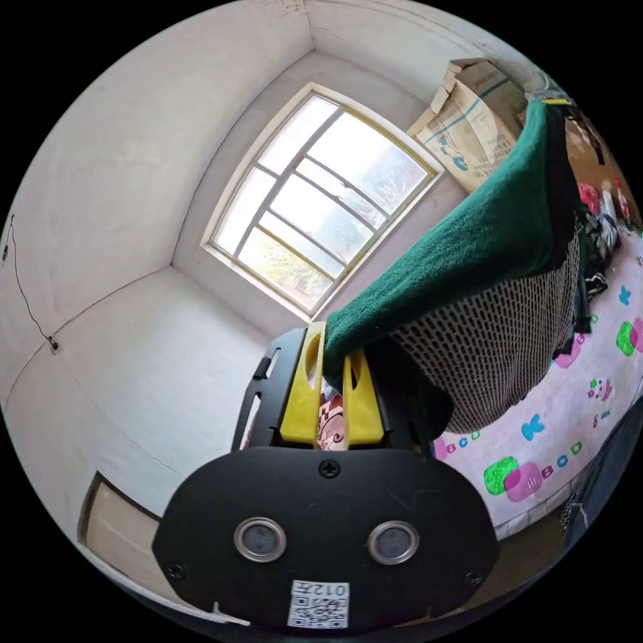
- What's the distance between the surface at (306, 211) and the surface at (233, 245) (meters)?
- 1.118 meters
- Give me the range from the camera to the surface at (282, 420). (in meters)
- 0.067 meters
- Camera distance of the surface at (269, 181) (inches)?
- 71.4 inches
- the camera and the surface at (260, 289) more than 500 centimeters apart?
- Nope
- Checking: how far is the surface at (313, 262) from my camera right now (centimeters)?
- 236.1 centimeters
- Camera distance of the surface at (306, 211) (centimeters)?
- 202.3 centimeters
